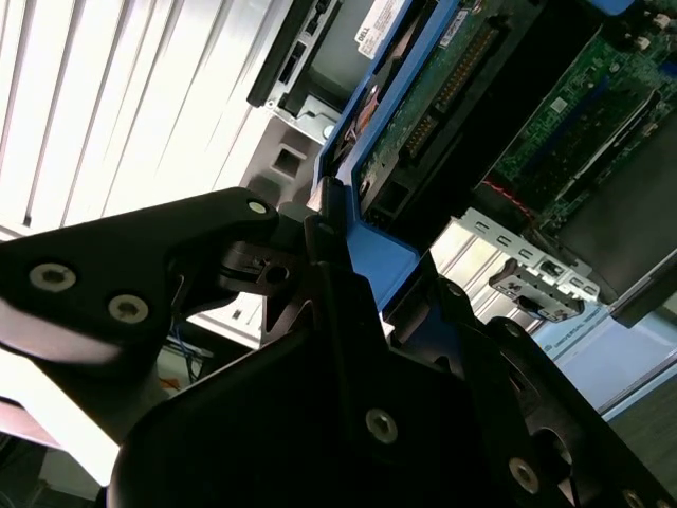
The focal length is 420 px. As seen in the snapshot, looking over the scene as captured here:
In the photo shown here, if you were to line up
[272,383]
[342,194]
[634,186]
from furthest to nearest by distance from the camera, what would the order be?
[634,186], [342,194], [272,383]

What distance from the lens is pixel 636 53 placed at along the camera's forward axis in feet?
1.262

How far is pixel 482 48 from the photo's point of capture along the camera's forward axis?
0.373 ft

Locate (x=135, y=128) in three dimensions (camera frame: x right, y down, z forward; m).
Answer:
(-0.217, -0.132, 0.447)

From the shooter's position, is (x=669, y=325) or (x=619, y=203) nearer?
(x=619, y=203)

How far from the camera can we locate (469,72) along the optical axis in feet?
0.383

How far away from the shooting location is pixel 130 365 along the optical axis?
6.6cm

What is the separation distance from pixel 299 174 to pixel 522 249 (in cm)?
24.7

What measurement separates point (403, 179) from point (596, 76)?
0.376 meters

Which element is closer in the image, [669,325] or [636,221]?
[636,221]

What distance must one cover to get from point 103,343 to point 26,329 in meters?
0.012

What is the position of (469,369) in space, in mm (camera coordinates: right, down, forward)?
(28, 25, 89)

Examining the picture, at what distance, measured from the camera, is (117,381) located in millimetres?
68

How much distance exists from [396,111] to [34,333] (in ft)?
0.408

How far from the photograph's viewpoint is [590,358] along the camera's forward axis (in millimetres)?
560

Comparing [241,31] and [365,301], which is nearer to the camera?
[365,301]

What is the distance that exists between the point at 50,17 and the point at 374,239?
447 millimetres

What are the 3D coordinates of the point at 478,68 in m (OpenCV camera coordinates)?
(0.039, -0.051, 0.115)

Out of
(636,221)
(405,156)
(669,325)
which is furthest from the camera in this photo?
(669,325)

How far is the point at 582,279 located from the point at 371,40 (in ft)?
0.794

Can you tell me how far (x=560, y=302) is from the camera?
15.27 inches

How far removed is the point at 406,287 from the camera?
13.8 centimetres

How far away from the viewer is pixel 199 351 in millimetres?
1410
